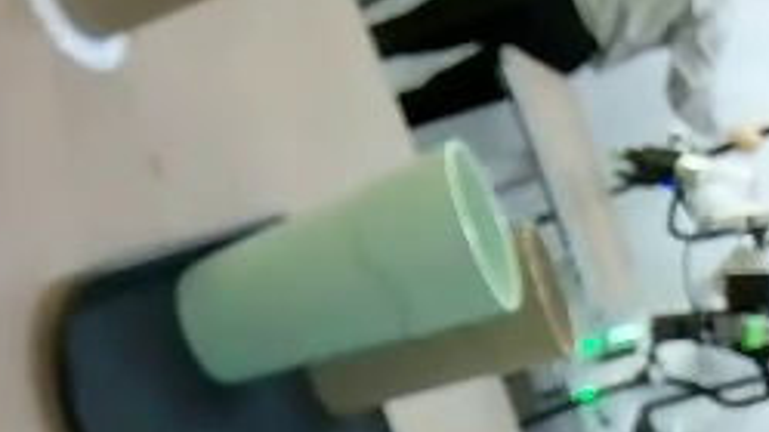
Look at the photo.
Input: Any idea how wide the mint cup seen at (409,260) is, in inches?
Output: My estimate is 2.8 inches.
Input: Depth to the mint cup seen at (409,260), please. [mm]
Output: Maybe 514 millimetres.
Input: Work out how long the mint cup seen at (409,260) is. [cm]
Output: That's around 17.6 centimetres.
